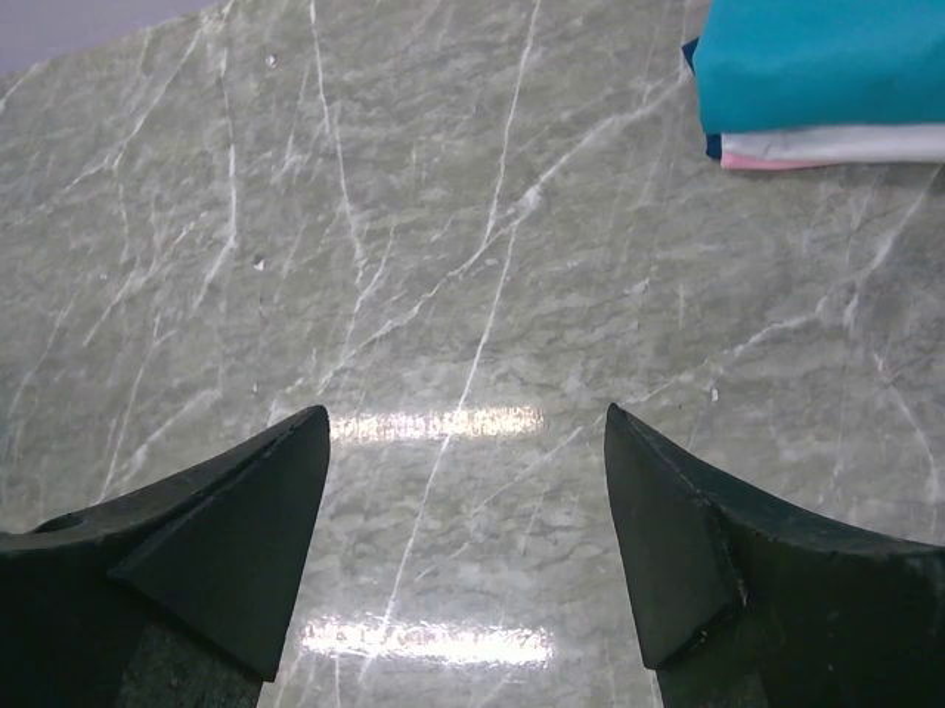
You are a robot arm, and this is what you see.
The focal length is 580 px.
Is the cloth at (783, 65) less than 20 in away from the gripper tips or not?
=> yes
